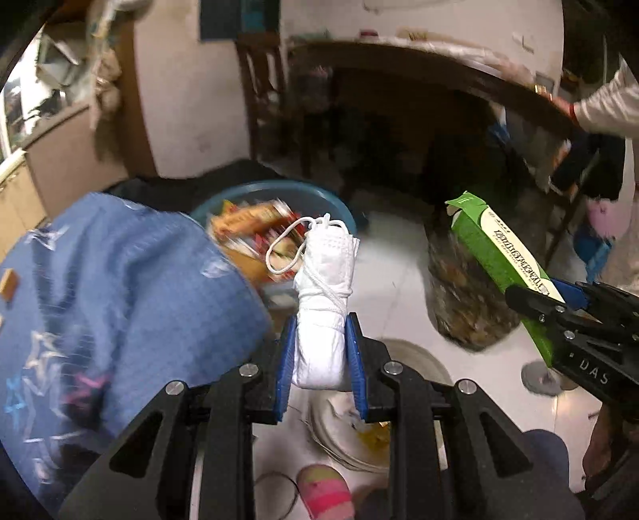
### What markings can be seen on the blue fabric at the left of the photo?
The blue fabric has white sketch-like markings, with some touches of pink and light blue.

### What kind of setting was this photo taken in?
It was taken in a cluttered indoor room with a pale tiled floor and wooden furniture.

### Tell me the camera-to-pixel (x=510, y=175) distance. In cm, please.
93.3 centimetres

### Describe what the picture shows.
A black gripper with blue pads holds a bundled white item with a loose cord, while another gripper at the right holds a green and white packet in a cluttered room.

